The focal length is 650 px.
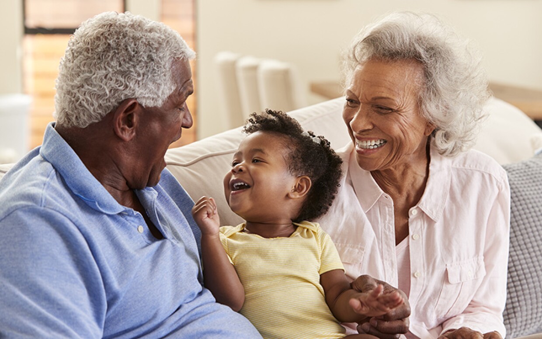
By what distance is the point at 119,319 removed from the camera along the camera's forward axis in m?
1.23

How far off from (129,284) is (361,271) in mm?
687

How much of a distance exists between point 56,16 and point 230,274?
4.70 metres

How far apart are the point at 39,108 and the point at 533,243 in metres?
4.77

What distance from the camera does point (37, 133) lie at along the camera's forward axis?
18.8ft

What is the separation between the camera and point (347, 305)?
150 cm

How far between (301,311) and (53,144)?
672 mm

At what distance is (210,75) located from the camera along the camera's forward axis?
5781mm

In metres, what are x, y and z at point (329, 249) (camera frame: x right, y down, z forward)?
(0.15, 0.20, 1.64)

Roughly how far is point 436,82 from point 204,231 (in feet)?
2.42

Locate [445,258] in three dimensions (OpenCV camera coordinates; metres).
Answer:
(0.47, 0.24, 1.74)

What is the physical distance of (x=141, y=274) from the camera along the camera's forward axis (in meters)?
1.27

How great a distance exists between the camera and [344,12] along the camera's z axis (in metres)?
5.87

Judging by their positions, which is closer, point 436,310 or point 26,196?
point 26,196

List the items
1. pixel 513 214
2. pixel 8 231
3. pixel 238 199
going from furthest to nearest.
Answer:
pixel 513 214
pixel 238 199
pixel 8 231

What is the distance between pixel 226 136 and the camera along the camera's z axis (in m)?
1.92

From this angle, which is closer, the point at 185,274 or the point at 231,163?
the point at 185,274

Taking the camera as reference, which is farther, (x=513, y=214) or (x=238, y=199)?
(x=513, y=214)

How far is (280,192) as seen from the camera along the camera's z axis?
5.41 feet

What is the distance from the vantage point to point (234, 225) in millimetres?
1748

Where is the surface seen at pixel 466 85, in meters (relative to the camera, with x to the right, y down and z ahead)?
(0.54, -0.23, 1.79)

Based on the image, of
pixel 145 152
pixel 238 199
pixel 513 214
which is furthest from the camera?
pixel 513 214

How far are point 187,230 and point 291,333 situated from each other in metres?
0.34
